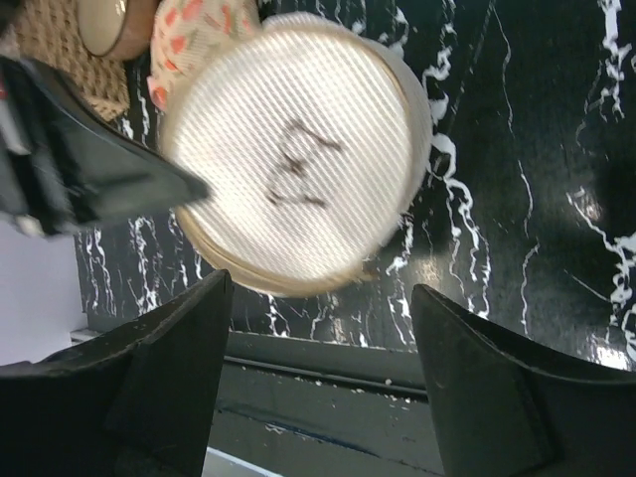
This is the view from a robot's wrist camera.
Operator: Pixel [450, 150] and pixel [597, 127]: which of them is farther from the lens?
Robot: pixel [450, 150]
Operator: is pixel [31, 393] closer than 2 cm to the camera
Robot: no
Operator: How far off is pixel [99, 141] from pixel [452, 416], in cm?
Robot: 23.4 cm
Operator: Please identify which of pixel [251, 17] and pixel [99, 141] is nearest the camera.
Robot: pixel [99, 141]
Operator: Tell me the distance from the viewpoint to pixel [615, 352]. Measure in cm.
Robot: 25.2 cm
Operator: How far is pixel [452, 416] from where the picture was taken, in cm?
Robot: 9.3 cm
